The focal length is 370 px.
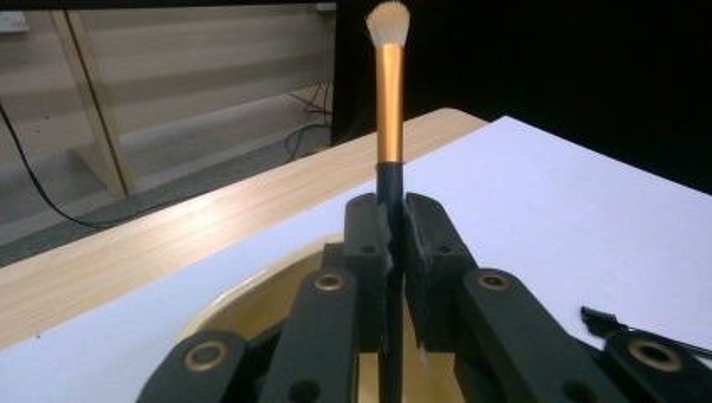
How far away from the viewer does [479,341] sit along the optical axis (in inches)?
2.46

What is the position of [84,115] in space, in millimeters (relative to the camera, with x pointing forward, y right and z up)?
(1113, -838, 267)

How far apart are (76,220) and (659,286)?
1.526m

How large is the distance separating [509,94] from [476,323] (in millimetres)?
1183

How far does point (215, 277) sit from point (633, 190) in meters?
0.465

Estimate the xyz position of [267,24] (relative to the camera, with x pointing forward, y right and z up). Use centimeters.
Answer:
(145.0, -35.5, 70.9)

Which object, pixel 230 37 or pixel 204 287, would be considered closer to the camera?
pixel 204 287

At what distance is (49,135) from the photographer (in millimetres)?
1066

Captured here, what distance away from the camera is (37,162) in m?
1.255

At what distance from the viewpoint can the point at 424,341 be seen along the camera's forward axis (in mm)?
79

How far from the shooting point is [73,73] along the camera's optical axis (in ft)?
3.412

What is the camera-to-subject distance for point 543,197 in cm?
39.6

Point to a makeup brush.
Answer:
(387,101)

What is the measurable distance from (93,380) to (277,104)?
6.400ft

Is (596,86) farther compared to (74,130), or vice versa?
(74,130)

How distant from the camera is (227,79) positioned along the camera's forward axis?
4.696ft

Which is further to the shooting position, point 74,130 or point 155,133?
point 155,133

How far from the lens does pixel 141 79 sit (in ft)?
3.917
